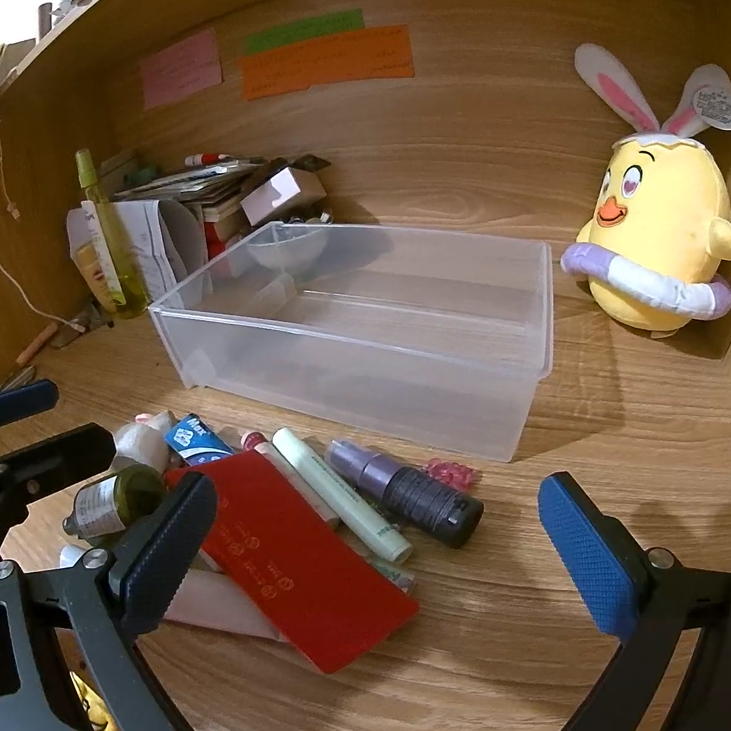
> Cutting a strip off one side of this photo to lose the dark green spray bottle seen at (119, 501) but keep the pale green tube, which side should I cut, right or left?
left
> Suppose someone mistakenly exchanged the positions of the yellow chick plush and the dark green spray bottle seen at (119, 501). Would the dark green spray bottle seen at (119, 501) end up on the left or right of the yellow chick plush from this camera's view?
right
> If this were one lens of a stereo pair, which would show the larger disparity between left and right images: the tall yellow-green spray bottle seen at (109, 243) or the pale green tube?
the pale green tube
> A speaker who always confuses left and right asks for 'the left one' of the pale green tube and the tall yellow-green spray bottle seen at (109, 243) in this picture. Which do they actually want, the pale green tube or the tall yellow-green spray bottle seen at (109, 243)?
the pale green tube
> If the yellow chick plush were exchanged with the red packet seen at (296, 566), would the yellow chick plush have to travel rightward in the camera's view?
no
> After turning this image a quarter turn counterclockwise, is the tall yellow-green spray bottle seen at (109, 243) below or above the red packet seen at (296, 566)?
below
